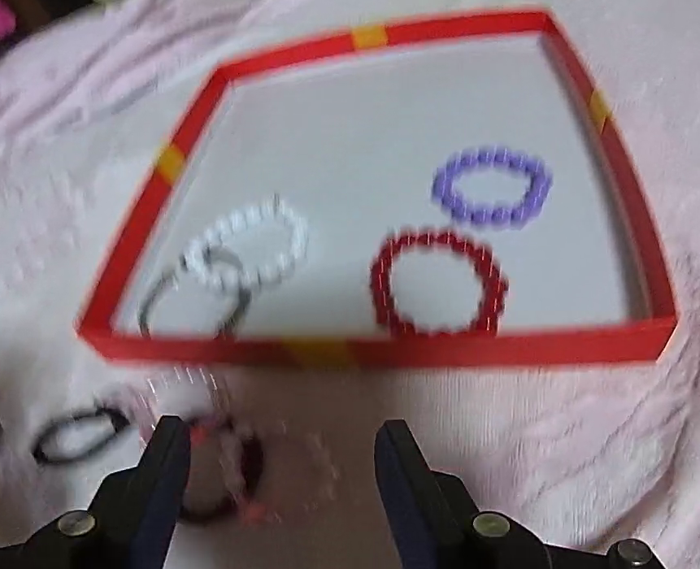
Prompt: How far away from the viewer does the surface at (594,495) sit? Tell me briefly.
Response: The camera depth at the surface at (594,495) is 15.2 cm.

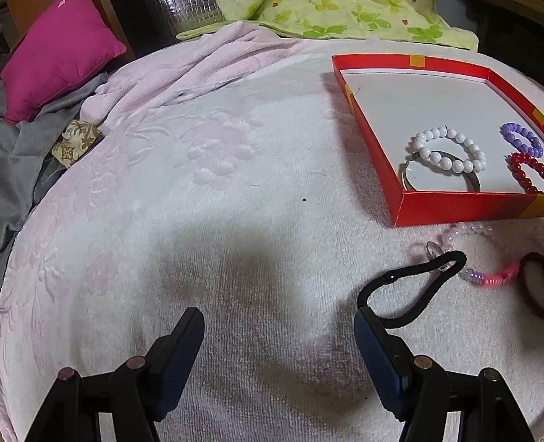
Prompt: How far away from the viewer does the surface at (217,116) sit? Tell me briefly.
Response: The camera depth at the surface at (217,116) is 28.7 cm.

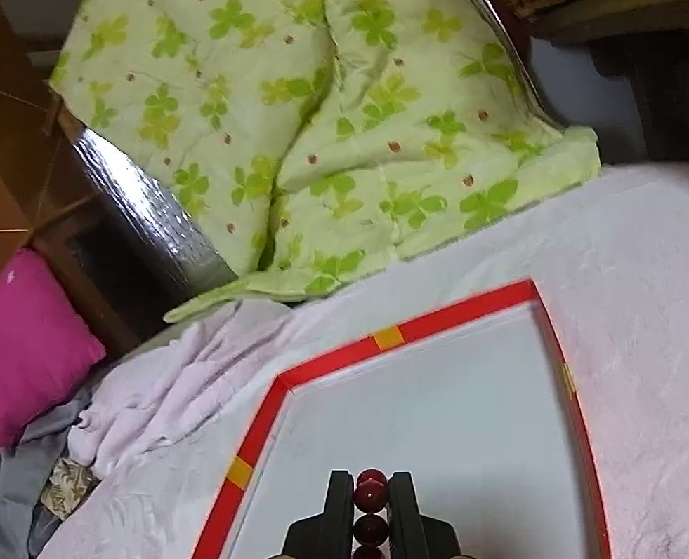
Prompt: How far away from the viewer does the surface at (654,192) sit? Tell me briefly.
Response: The camera depth at the surface at (654,192) is 40.6 cm.

